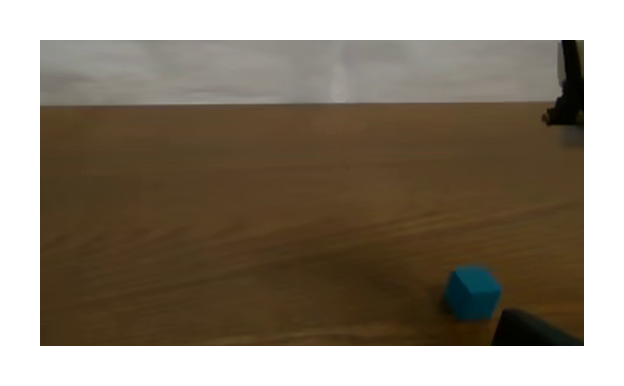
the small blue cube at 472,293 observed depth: 14.0 inches
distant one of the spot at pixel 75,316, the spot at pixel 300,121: the spot at pixel 300,121
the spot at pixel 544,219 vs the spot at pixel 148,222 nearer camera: the spot at pixel 148,222
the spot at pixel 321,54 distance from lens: 25.1 inches
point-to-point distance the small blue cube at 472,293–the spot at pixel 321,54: 15.4 inches
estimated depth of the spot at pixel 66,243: 14.4 inches
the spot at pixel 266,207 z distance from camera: 17.6 inches
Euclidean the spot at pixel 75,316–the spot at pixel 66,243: 3.1 inches
